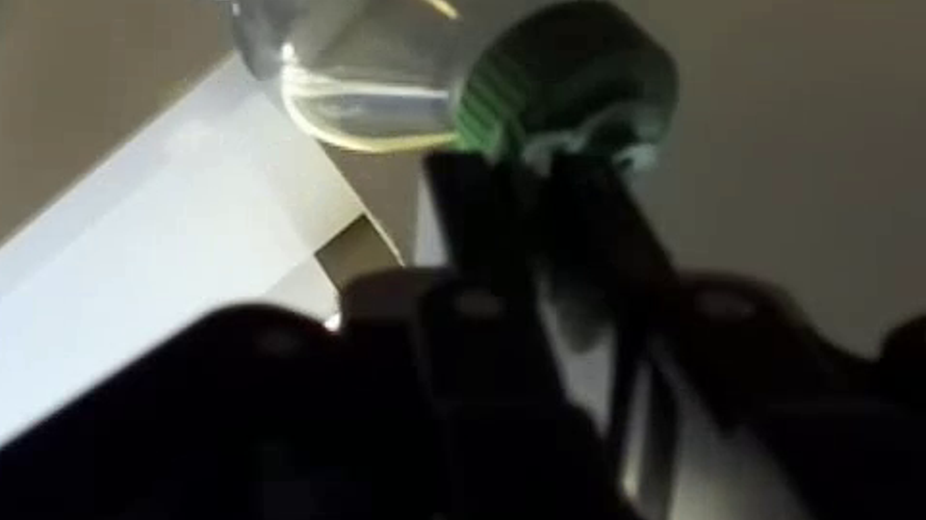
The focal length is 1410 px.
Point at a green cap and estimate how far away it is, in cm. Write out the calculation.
Pixel: (568, 89)
Edge pixels: (462, 83), (675, 79)
Size in the image = √((675 - 462)² + (83 - 79)²) = 213 px
Physical size ≈ 2.8 cm
Depth = focal length · physical size / size in the image = 1410 · 2.8 / 213 = 18.5 cm
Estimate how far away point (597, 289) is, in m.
0.144
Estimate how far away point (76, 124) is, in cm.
41.1
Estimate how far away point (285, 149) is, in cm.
43.1
